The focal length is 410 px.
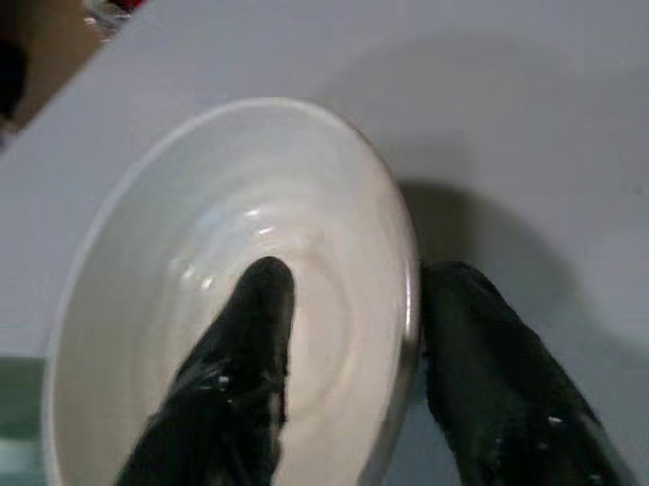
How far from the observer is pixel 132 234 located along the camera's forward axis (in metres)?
0.175

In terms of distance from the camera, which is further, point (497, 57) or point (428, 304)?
point (497, 57)

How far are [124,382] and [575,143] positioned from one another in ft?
0.651

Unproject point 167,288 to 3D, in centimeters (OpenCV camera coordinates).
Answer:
(-6.9, 2.2, 18.1)

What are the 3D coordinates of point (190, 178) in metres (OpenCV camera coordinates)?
(-0.054, -0.024, 0.165)

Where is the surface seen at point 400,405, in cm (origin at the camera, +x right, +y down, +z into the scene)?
(1.6, 3.6, 8.7)

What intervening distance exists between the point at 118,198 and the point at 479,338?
15.4cm

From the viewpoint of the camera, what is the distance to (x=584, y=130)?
0.145 m

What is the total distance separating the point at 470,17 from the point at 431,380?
0.566 feet

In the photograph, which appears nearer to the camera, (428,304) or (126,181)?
(428,304)

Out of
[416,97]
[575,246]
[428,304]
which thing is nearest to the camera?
[428,304]

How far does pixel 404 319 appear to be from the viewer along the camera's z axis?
0.292 feet

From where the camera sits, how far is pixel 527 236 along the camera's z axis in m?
0.143

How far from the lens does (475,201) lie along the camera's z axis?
6.16 inches

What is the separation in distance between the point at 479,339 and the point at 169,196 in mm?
139

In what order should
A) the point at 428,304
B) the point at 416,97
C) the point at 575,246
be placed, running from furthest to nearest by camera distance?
the point at 416,97
the point at 575,246
the point at 428,304

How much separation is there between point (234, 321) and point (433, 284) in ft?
0.132

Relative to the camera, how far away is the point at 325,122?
0.122 m

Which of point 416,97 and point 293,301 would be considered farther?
point 416,97

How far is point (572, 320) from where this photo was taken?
0.128 m

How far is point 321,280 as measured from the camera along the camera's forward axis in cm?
15.7

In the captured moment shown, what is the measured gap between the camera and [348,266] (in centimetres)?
14.6

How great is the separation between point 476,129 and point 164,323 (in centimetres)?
15.7
